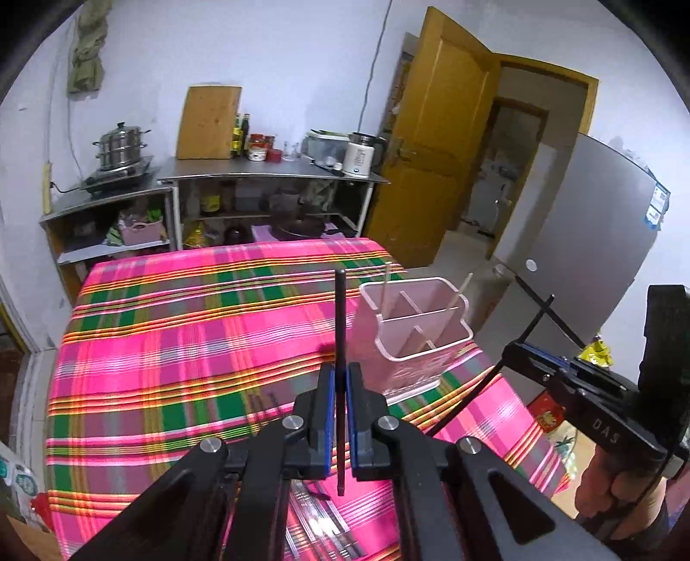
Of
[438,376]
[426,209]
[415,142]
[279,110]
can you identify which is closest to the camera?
[438,376]

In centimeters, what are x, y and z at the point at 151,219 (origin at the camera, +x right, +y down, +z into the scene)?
(-86.4, -37.0, 93.1)

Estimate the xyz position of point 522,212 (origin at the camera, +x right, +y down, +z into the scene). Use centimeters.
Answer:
(198.1, -98.0, 230.9)

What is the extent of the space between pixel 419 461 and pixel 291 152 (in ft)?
5.536

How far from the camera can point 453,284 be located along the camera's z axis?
2134 mm

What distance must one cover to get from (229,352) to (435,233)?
2.008 meters

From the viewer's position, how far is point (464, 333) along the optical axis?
345 mm

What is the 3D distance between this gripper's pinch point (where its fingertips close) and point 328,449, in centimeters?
6.0

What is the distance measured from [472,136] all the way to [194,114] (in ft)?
6.029

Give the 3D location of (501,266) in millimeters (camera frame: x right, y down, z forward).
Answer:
(1789, -387, 2571)

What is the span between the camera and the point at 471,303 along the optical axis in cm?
195.8

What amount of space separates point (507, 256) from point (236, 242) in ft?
9.196

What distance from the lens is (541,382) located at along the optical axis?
0.132 m

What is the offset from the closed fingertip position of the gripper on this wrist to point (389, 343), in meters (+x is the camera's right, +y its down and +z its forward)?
(0.060, 0.018, 0.200)

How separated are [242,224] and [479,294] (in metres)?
1.966

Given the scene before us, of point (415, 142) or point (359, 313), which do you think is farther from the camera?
point (415, 142)

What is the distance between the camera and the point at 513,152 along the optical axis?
2627mm

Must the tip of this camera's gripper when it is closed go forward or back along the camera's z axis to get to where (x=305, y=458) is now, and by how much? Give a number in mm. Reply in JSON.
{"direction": "back", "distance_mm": 63}

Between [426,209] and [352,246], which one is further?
[426,209]

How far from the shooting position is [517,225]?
2402mm

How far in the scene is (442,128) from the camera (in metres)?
1.360

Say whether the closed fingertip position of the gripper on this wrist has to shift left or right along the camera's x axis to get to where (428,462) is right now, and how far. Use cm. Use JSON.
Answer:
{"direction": "right", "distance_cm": 2.4}

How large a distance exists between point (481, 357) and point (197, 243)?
1.443 meters

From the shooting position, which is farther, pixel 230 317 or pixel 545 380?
pixel 230 317

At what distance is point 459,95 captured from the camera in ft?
3.988

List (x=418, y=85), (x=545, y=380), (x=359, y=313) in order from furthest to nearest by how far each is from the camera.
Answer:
1. (x=418, y=85)
2. (x=359, y=313)
3. (x=545, y=380)

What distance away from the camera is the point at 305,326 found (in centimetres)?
43.0
